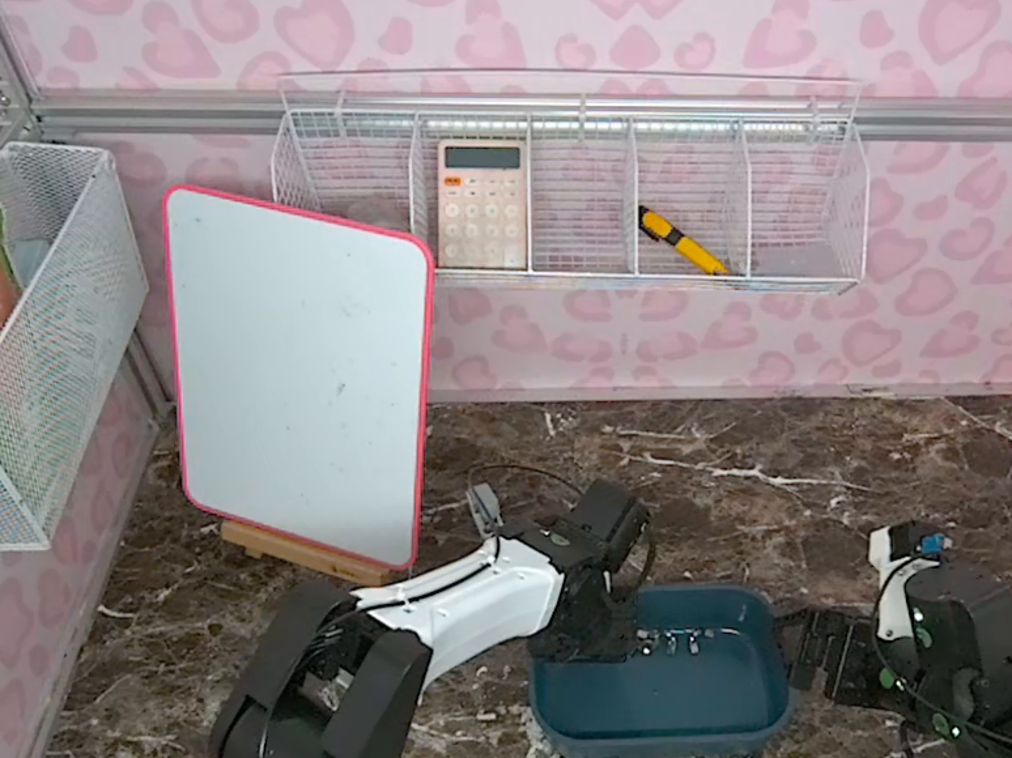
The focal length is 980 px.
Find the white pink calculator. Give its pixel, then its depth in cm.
(484, 182), 96.4 cm
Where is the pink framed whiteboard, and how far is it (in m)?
(284, 374), 1.360 m
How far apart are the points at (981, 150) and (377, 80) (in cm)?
62.6
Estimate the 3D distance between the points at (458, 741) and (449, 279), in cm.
45.6
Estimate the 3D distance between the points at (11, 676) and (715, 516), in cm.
75.7
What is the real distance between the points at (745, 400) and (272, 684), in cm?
81.6
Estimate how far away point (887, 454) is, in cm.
117.7
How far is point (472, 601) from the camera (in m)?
0.630
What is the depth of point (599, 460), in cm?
117.3
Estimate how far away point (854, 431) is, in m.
1.200
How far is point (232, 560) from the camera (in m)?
1.083
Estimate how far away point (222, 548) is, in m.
1.086
